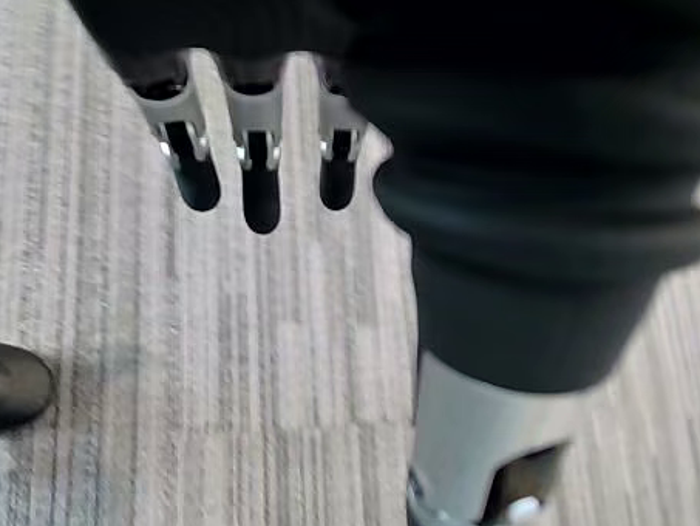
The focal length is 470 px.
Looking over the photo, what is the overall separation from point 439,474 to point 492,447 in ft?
0.036

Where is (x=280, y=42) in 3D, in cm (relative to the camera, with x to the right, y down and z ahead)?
(-0.9, -2.8, 6.3)

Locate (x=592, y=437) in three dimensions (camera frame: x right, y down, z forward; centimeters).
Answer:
(39.6, 28.6, 78.0)

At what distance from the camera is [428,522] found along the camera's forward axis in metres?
0.075

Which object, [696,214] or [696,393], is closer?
[696,214]

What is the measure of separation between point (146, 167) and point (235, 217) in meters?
0.094

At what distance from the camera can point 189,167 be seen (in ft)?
0.553

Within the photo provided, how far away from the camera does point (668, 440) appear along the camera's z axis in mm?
947

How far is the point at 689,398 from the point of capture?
1.068 meters

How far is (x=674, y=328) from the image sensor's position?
110.4cm

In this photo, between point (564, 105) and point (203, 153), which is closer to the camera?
point (564, 105)

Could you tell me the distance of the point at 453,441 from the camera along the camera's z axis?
6.4 cm

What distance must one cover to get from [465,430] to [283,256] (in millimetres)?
442

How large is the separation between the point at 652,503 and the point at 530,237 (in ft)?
3.442

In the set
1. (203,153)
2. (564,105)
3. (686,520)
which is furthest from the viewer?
(686,520)

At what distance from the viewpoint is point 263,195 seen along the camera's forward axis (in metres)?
0.179

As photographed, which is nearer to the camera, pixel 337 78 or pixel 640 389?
pixel 337 78

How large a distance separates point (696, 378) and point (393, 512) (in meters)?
0.962

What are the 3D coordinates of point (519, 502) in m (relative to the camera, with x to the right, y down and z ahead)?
(0.025, 0.034, 0.067)

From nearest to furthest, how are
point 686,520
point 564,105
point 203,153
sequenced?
point 564,105
point 203,153
point 686,520

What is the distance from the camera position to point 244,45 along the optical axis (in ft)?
0.214

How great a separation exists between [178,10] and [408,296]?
21.41 inches

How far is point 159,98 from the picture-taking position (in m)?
0.128
